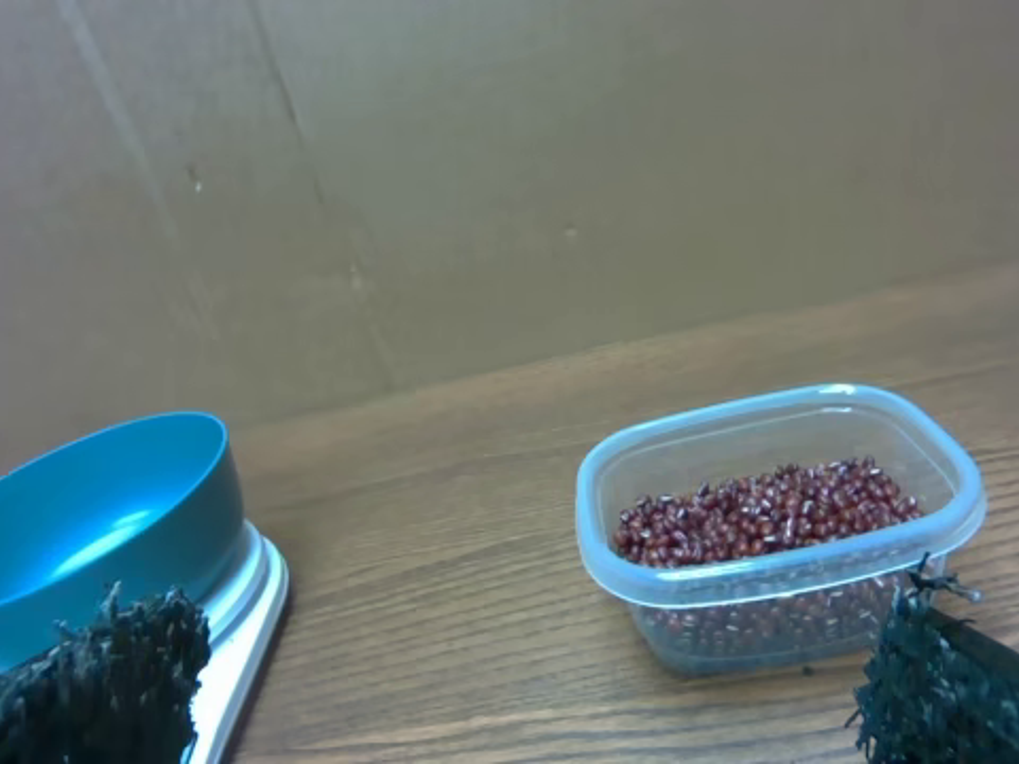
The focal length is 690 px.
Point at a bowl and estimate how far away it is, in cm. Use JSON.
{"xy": [790, 605], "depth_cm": 26.1}
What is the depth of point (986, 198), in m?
0.573
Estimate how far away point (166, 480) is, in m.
0.434
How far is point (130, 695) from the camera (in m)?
0.079
